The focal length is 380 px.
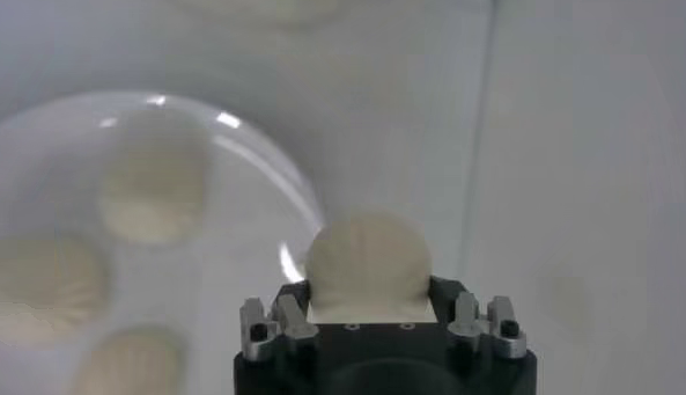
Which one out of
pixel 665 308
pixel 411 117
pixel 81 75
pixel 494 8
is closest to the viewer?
pixel 665 308

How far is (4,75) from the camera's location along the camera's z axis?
11.57 inches

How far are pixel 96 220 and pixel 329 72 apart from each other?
0.832ft

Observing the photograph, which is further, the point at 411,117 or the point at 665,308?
the point at 411,117

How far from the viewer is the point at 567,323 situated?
347mm

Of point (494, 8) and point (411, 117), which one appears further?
point (494, 8)

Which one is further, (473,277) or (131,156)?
(473,277)

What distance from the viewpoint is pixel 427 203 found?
45.2cm

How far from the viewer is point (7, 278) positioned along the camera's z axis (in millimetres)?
291

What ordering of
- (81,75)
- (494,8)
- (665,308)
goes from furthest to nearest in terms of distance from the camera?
(494,8)
(81,75)
(665,308)

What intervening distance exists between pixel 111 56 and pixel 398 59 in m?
0.281

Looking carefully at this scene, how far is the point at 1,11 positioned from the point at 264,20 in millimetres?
198

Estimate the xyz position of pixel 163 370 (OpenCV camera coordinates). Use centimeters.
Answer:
(-15.9, 15.3, 33.9)

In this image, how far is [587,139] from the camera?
354mm

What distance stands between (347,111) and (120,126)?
21.1cm

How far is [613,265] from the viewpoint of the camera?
12.56 inches

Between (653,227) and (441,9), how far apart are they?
0.322 meters

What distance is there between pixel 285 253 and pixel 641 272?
12.09 inches

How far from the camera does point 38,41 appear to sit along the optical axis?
0.302 m

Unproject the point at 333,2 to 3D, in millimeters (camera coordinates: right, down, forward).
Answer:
(-9, -203, 398)

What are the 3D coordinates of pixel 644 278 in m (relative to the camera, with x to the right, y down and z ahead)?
(0.244, 0.065, 0.297)

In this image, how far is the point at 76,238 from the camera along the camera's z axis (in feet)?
1.018

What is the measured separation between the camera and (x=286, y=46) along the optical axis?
380 millimetres
